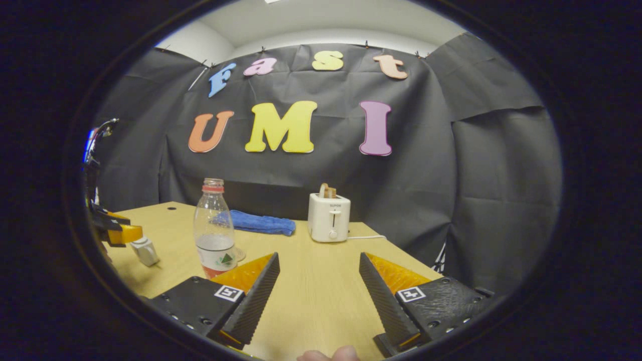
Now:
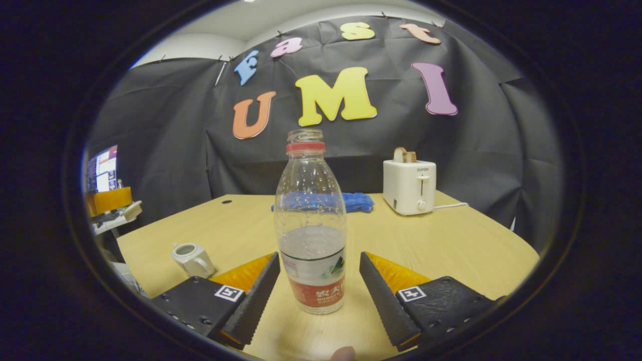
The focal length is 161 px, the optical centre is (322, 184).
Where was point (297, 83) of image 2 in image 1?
[253, 108]
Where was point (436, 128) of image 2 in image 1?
[366, 166]
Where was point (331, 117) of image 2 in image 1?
[273, 147]
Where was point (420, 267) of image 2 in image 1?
[313, 285]
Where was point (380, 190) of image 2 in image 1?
[306, 218]
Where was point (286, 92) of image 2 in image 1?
[242, 115]
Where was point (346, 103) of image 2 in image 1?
[289, 136]
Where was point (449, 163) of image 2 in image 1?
[375, 199]
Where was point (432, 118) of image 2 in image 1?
[363, 157]
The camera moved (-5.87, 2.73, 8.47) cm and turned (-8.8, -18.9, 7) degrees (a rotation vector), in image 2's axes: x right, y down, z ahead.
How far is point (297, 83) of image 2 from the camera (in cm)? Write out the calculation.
Same point in image 1: (253, 108)
Lens distortion: too large to triangulate
Depth by eye ≈ 64.3 cm
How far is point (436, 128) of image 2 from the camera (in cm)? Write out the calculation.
Same point in image 1: (366, 166)
Lens distortion: too large to triangulate
Depth by eye ≈ 45.2 cm
